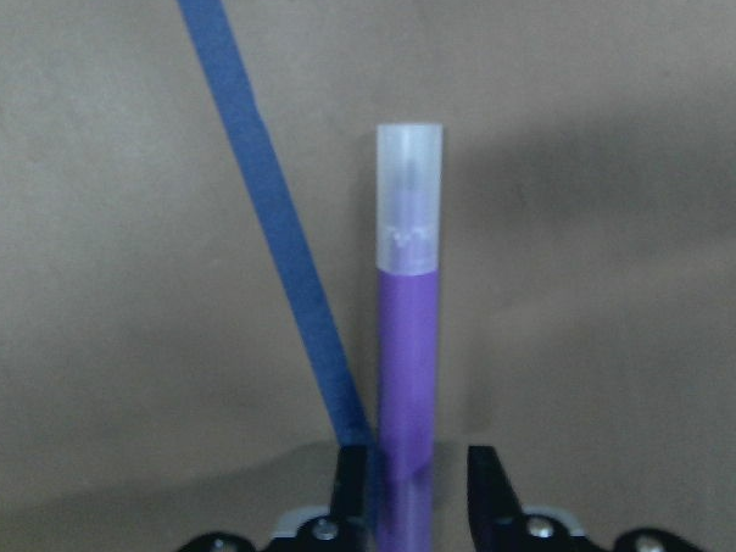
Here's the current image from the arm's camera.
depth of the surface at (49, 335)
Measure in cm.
15.9 cm
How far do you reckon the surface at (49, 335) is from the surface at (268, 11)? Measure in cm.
10.6 cm
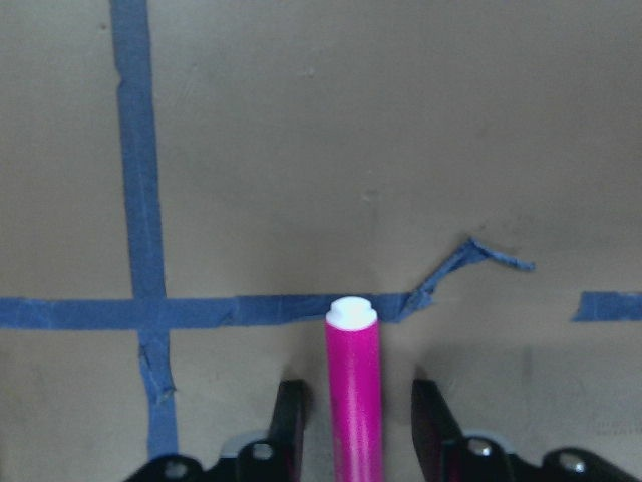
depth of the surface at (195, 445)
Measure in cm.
15.3 cm
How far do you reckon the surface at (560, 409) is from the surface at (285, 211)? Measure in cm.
11.3 cm
